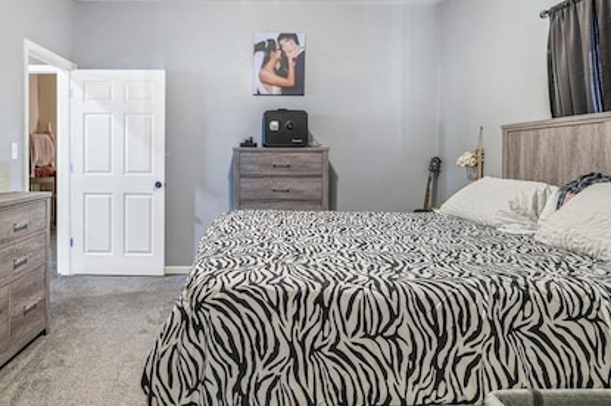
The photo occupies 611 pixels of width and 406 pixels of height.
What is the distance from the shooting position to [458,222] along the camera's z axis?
2698 mm

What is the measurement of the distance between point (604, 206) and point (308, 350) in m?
1.29

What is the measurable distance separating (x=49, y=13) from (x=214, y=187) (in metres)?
2.07

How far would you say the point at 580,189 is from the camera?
2255 mm

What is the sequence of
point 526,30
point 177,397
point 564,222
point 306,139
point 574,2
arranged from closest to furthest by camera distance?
point 177,397 < point 564,222 < point 574,2 < point 526,30 < point 306,139

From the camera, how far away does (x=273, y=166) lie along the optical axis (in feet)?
12.8

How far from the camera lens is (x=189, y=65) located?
4165 mm

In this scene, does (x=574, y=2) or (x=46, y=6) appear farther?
(x=46, y=6)

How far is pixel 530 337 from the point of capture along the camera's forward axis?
1409mm

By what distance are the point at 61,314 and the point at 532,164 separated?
3.23m

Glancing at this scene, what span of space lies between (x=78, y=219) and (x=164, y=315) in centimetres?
151

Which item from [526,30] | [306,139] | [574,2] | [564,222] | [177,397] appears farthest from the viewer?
[306,139]

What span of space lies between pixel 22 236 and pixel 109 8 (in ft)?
8.75

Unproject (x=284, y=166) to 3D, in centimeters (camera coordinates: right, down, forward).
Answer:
(-19, -32, 391)

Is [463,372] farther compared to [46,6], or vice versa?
[46,6]

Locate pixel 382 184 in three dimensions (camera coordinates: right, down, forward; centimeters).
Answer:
(72, -19, 455)

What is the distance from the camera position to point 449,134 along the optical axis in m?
4.33

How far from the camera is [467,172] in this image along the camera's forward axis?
159 inches

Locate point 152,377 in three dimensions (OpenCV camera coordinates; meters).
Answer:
(-0.43, 0.49, 1.26)

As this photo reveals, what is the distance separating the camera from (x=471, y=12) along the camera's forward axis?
152 inches

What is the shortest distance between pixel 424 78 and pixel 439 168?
87cm

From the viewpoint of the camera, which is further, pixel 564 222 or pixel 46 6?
pixel 46 6

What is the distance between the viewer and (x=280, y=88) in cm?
428
